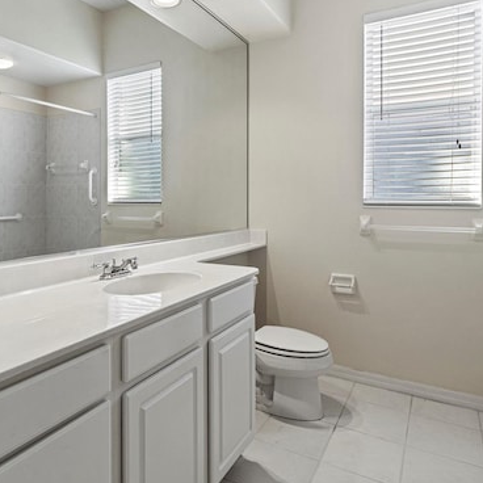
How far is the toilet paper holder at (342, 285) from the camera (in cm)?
258.2
